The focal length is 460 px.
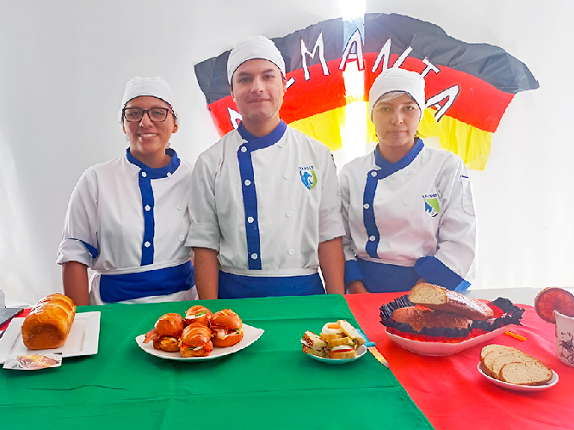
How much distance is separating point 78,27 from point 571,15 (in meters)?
3.42

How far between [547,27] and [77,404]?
11.9 feet

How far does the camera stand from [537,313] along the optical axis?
1262mm

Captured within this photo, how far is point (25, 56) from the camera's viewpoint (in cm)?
318

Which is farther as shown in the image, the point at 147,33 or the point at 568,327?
the point at 147,33

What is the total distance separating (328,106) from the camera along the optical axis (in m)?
3.25

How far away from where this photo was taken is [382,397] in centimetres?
90

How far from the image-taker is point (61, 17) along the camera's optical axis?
10.3 feet

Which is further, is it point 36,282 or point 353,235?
point 36,282

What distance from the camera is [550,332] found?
4.05 ft

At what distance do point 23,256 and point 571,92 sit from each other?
4149 millimetres

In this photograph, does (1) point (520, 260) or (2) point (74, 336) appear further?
(1) point (520, 260)

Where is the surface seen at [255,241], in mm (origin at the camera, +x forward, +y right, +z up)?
(1891, -131, -108)

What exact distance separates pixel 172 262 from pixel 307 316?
88 cm

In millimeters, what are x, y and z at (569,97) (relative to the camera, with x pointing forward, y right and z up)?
(3279, 2007, 835)

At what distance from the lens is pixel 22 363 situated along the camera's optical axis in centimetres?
105

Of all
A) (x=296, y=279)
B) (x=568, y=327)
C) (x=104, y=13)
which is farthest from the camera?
(x=104, y=13)

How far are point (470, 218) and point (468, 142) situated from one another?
1514 millimetres

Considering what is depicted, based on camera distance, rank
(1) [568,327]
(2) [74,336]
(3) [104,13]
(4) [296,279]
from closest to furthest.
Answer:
(1) [568,327]
(2) [74,336]
(4) [296,279]
(3) [104,13]

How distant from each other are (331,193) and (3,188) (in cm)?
266

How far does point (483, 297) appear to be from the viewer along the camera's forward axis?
1.62 meters

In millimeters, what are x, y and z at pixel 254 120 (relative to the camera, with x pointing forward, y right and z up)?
(1944, -138, 399)

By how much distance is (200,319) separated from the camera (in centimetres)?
117
